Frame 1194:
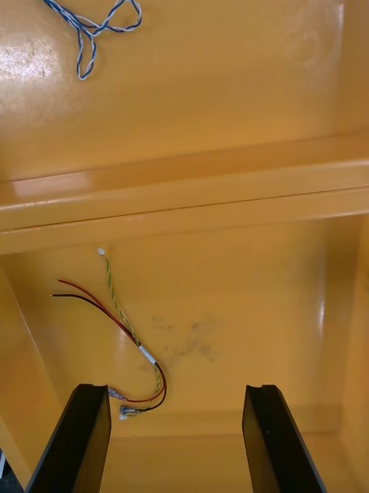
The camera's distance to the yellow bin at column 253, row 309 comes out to 267 mm.
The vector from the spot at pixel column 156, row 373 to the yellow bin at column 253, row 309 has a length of 119 mm.
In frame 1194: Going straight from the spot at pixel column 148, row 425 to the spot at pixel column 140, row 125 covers 310 mm.
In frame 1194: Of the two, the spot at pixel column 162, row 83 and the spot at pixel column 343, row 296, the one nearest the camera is the spot at pixel column 162, row 83.
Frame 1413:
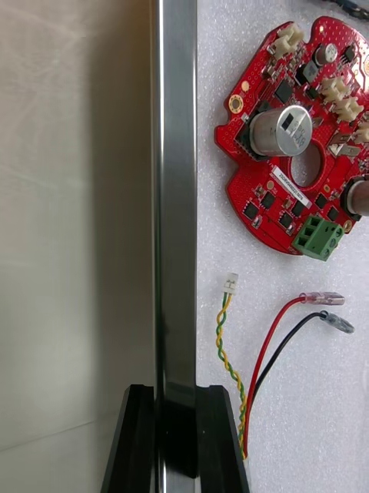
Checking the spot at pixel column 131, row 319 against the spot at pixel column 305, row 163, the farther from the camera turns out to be the spot at pixel column 305, row 163.
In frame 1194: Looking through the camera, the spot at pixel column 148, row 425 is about 337 mm away.
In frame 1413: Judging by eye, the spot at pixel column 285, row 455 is 187 mm from the camera.
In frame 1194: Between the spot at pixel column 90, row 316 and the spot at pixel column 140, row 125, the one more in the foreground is the spot at pixel column 140, row 125.
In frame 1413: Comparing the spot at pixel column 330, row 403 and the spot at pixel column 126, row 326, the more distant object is the spot at pixel column 330, row 403.
